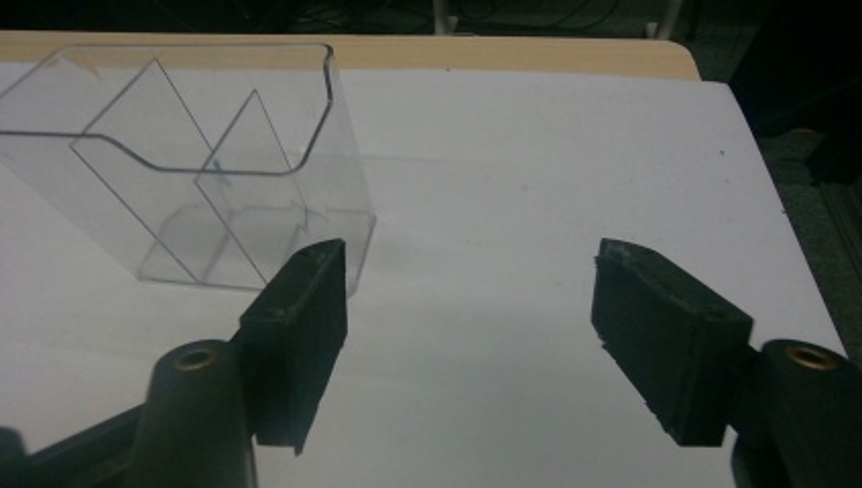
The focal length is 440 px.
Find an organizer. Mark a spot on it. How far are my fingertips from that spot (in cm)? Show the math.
Where the fingertips would meet: pixel (465, 269), depth: about 11.2 cm
Organizer: pixel (181, 143), depth: about 22.0 cm
Forward = object depth - fingertip depth = 22.0 - 11.2 = 10.8 cm
Right of the fingertips: about -13.3 cm
Down from the fingertips: about -5.7 cm
Straight-line distance = sqrt(forward^2 + right^2 + down^2) = sqrt(10.8^2 + (-13.3)^2 + (-5.7)^2) = 18.1 cm
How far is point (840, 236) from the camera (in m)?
1.002
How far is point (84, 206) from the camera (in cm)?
19.6
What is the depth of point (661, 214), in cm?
23.9
